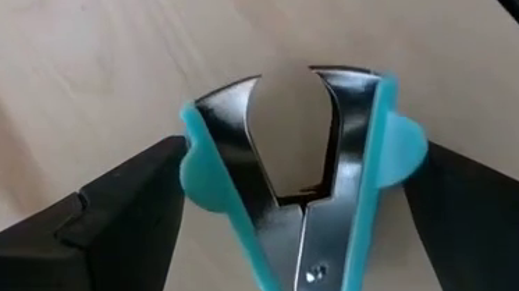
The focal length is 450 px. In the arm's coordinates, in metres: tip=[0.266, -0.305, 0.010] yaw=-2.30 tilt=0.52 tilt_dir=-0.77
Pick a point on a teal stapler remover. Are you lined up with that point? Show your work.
Teal stapler remover: pixel (295, 201)
Where the gripper would land: (295, 166)
Error right in the picture ≈ -0.001 m
Error up in the picture ≈ -0.008 m
Picture right, in the arm's axes = (cos(yaw), sin(yaw)) = (cos(-2.30), sin(-2.30)) = (-0.666, -0.746)
Picture up, in the arm's axes = (-sin(yaw), cos(yaw)) = (0.746, -0.666)
Move = error right × picture right + error up × picture up = -0.001 × (-0.666, -0.746) + (-0.008) × (0.746, -0.666) = (-0.005, 0.006) m
Goal = tip + move = (0.266, -0.305) + (-0.005, 0.006) = (0.261, -0.299) m
Distance to move = √((-0.005)² + 0.006²) = 0.008 m
Lined up (within 0.02 m)? 0.008 < 0.02, so yes
